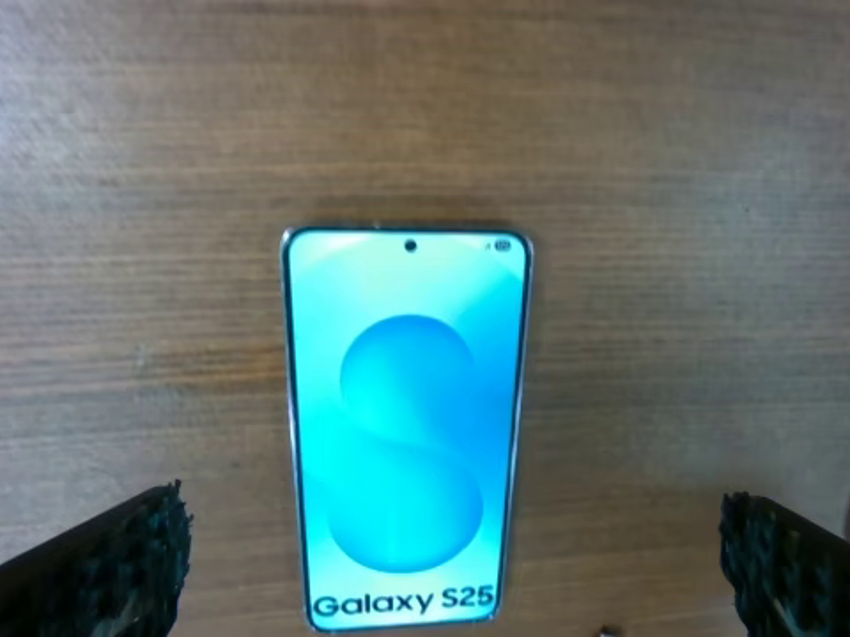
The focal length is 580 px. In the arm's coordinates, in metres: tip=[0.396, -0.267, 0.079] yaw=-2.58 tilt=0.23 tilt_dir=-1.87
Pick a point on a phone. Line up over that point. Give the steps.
Phone: at (404, 298)
Going straight down, the gripper lands at: (417, 350)
Gap right in the picture ≈ -0.003 m
Gap up in the picture ≈ 0.016 m
Picture right, in the arm's axes = (cos(yaw), sin(yaw)) = (cos(-2.58), sin(-2.58)) = (-0.846, -0.533)
Picture up, in the arm's axes = (-sin(yaw), cos(yaw)) = (0.533, -0.846)
Move = gap right × picture right + gap up × picture up = -0.003 × (-0.846, -0.533) + 0.016 × (0.533, -0.846) = (0.011, -0.012) m
New position = tip + move = (0.396, -0.267) + (0.011, -0.012) = (0.407, -0.279) m
Distance to move = √(0.011² + (-0.012)²) = 0.016 m
Lined up before moving (within 0.02 m)? 0.016 < 0.02, so yes
